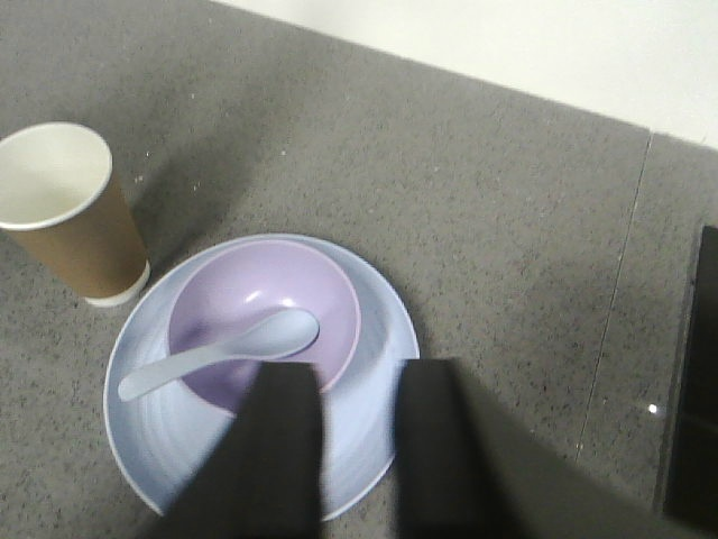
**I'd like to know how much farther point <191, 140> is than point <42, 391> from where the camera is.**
It's 146 mm deeper.

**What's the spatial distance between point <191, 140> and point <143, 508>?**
~338 mm

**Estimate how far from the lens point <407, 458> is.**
Roughly 85 mm.

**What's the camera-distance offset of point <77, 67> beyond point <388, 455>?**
Estimated 251 mm.

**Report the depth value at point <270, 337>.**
Around 417 mm.

